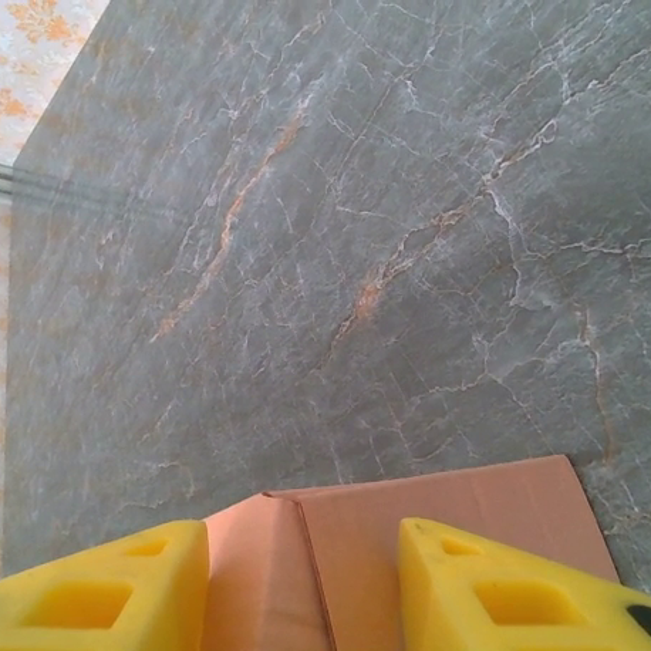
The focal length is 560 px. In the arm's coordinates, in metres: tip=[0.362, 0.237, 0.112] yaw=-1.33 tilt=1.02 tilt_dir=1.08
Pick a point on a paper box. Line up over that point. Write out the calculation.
Paper box: at (302, 607)
Spot straight below the gripper: (305, 545)
Error right in the picture ≈ 0.006 m
Error up in the picture ≈ -0.008 m
Picture right, in the arm's axes = (cos(yaw), sin(yaw)) = (cos(-1.33), sin(-1.33)) = (0.238, -0.971)
Picture up, in the arm's axes = (-sin(yaw), cos(yaw)) = (0.971, 0.238)
Move = error right × picture right + error up × picture up = 0.006 × (0.238, -0.971) + (-0.008) × (0.971, 0.238) = (-0.006, -0.008) m
Target = tip + move = (0.362, 0.237) + (-0.006, -0.008) = (0.356, 0.229) m
Length of the move = √((-0.006)² + (-0.008)²) = 0.010 m
Lined up before moving (within 0.02 m)? 0.010 < 0.02, so yes
